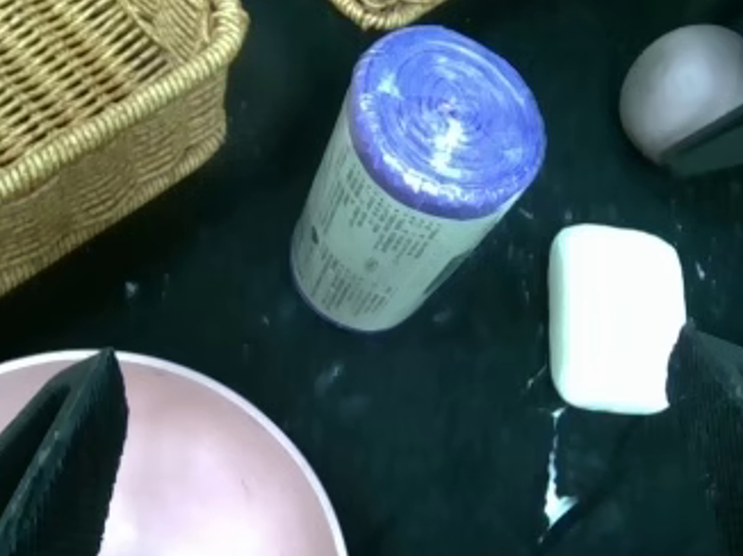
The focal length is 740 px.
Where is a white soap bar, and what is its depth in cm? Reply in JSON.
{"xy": [616, 285], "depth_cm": 33.3}
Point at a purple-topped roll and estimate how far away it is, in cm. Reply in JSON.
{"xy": [434, 151], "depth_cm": 21.7}
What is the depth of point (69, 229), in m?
0.288
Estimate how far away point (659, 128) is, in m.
0.360
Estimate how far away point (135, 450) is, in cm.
26.6
